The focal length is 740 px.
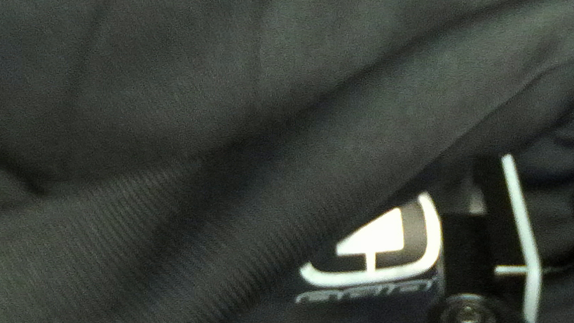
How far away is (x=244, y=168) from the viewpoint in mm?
168

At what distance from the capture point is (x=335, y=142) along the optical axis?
16.7 centimetres

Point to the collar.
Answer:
[104, 281]

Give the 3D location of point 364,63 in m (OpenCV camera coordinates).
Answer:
(0.019, -0.023, 0.176)

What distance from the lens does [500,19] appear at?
17.6 centimetres

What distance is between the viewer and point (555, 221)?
210 mm

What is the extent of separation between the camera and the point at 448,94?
0.561 ft

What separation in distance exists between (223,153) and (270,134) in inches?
0.45

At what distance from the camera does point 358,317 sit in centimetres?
21.5

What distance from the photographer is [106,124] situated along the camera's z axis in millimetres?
163

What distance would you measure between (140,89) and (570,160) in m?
0.118

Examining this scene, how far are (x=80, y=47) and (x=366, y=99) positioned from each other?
61 millimetres

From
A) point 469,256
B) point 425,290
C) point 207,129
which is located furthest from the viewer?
point 425,290

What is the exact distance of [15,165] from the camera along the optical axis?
0.165m

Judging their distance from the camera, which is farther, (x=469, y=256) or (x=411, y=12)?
(x=411, y=12)

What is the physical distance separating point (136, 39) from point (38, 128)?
27 mm

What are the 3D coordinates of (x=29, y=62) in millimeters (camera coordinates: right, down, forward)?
(-49, -19, 154)

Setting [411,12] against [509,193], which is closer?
[509,193]
